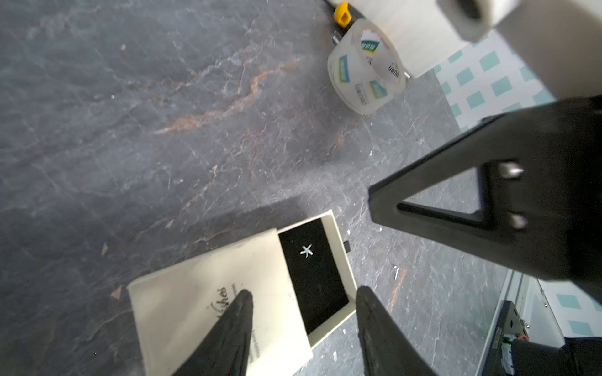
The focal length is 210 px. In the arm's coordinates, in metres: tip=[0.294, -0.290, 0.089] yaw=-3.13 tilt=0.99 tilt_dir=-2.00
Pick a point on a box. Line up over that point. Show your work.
Box: pixel (197, 293)
Going straight down, the gripper lands at: (267, 294)
Offset right in the picture ≈ -0.039 m
Offset up in the picture ≈ 0.002 m
Picture right, in the arm's axes = (cos(yaw), sin(yaw)) = (cos(-3.13), sin(-3.13)) = (-1.000, -0.012)
Picture up, in the arm's axes = (-sin(yaw), cos(yaw)) = (0.012, -1.000)
Move = offset right × picture right + offset up × picture up = -0.039 × (-1.000, -0.012) + 0.002 × (0.012, -1.000) = (0.039, -0.002) m
New position = tip + move = (0.294, -0.290) + (0.039, -0.002) = (0.333, -0.292) m
Length of the move = √(0.039² + (-0.002)²) = 0.039 m
Lined up already (within 0.02 m)? 0.039 ≥ 0.02, so no
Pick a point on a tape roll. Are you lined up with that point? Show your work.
Tape roll: pixel (367, 76)
Going straight down, the gripper lands at: (267, 294)
Offset right in the picture ≈ 0.111 m
Offset up in the picture ≈ 0.219 m
Picture right, in the arm's axes = (cos(yaw), sin(yaw)) = (cos(-3.13), sin(-3.13)) = (-1.000, -0.012)
Picture up, in the arm's axes = (-sin(yaw), cos(yaw)) = (0.012, -1.000)
Move = offset right × picture right + offset up × picture up = 0.111 × (-1.000, -0.012) + 0.219 × (0.012, -1.000) = (-0.108, -0.220) m
New position = tip + move = (0.294, -0.290) + (-0.108, -0.220) = (0.186, -0.510) m
Length of the move = √((-0.108)² + (-0.220)²) = 0.245 m
Lined up (within 0.02 m)? 0.245 ≥ 0.02, so no
